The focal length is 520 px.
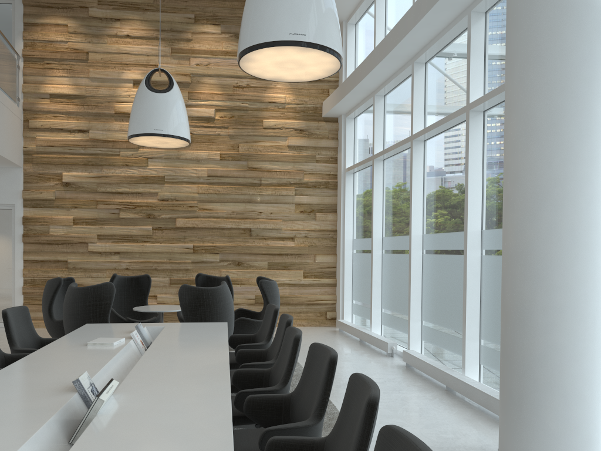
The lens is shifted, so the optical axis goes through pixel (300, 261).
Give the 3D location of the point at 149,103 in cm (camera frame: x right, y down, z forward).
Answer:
(-205, -215, 710)

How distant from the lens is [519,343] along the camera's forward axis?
138 inches

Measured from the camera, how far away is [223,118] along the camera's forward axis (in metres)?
10.4

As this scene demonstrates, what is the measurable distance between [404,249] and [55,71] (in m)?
7.49

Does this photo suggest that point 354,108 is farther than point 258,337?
Yes

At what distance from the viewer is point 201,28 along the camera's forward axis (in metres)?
10.3

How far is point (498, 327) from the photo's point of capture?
5456mm

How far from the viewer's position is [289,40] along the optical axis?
390 cm

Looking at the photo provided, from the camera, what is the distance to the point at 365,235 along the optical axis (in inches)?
383

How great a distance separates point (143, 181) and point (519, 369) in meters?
8.45

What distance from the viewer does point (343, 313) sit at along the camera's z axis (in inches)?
412

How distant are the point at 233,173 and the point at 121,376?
7.10 metres

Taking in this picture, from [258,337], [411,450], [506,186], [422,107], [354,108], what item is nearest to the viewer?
[411,450]

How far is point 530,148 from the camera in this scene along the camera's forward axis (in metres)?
3.43

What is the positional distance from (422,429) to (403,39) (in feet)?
15.9

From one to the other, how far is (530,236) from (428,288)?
3799 mm

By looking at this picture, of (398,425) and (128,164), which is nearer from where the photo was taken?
(398,425)

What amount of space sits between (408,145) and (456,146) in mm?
1369

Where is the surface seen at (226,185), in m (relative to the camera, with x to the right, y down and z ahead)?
(-1.48, -1.52, 10.44)

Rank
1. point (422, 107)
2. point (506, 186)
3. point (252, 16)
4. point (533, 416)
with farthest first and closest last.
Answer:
point (422, 107) → point (252, 16) → point (506, 186) → point (533, 416)

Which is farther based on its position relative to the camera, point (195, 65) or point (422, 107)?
point (195, 65)

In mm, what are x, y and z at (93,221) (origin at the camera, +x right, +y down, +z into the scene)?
(-4047, -780, 10181)

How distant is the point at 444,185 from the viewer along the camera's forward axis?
674 cm
